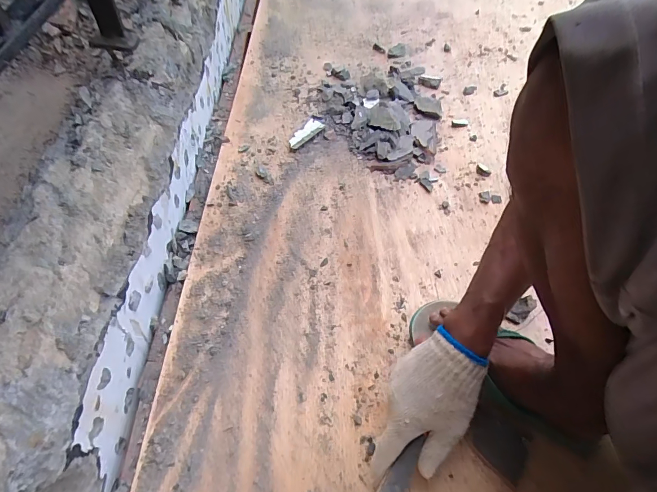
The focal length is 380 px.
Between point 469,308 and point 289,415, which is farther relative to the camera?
point 289,415

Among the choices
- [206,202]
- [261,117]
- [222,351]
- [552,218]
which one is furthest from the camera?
[261,117]

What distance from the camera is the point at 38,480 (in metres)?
0.36

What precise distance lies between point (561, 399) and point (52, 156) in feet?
2.34

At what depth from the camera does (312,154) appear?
77.2 centimetres

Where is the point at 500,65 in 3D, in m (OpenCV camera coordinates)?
(0.451, -0.473, 1.005)

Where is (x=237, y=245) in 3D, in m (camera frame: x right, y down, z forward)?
(-0.151, -0.001, 0.635)

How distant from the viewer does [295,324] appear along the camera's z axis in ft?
1.86

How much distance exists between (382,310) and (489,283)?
0.20 m

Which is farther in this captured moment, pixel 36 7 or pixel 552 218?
pixel 36 7

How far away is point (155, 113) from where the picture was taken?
2.016ft

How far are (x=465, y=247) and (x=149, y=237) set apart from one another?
50.2cm

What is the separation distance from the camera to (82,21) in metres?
0.67

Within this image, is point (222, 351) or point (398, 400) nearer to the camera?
point (398, 400)

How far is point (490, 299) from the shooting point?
410 millimetres

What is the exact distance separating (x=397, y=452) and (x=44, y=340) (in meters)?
0.38

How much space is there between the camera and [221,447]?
468 mm

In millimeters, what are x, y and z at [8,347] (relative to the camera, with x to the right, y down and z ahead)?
(-307, 98, 369)

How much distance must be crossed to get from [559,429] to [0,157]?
83.5 cm

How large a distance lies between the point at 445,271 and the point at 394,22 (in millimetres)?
828

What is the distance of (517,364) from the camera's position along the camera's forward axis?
0.47 meters

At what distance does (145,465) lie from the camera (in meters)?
0.45

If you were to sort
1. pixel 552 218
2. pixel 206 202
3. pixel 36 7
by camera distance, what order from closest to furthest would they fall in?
pixel 552 218
pixel 36 7
pixel 206 202
